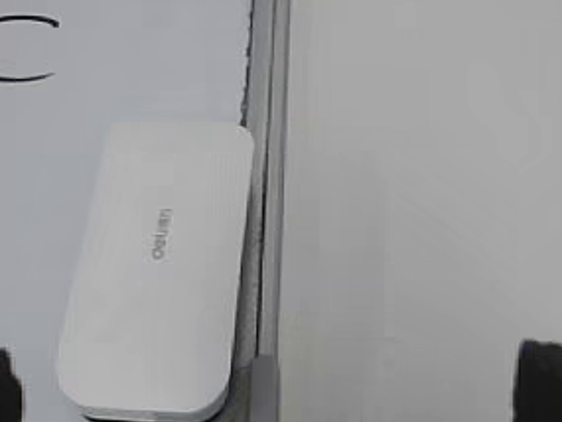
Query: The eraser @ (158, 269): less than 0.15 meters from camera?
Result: no
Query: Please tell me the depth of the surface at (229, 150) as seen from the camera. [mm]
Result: 390 millimeters
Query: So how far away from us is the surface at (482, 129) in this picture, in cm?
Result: 44.1 centimeters
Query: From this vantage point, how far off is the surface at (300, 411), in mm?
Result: 355 millimeters
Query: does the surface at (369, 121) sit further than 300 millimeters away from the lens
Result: yes
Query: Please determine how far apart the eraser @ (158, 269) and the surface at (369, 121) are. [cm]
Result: 13.9 centimeters
